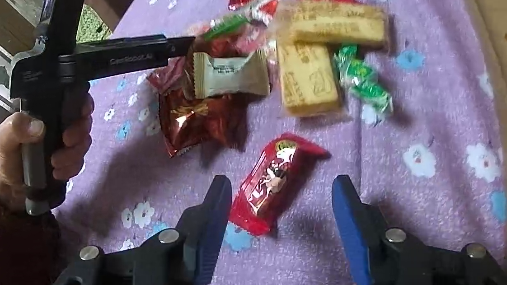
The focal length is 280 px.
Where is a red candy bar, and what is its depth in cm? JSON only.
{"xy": [265, 196], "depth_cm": 14.8}
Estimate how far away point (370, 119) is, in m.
0.162
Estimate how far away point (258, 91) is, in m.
0.201
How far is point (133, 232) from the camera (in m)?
0.191
